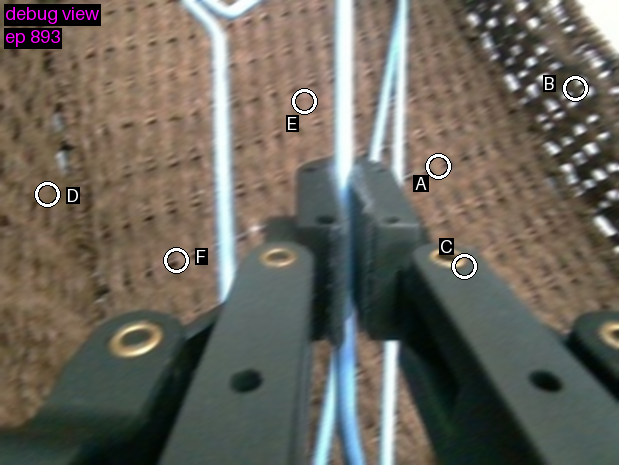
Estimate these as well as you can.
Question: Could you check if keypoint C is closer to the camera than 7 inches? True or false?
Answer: True.

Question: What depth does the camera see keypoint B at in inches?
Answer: 8.3

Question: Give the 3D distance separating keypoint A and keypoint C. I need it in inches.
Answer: 6.4

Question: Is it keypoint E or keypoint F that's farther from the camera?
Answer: keypoint E

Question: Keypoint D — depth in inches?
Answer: 6.2

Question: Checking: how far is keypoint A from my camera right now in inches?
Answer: 9.0

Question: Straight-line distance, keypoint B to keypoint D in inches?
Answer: 9.7

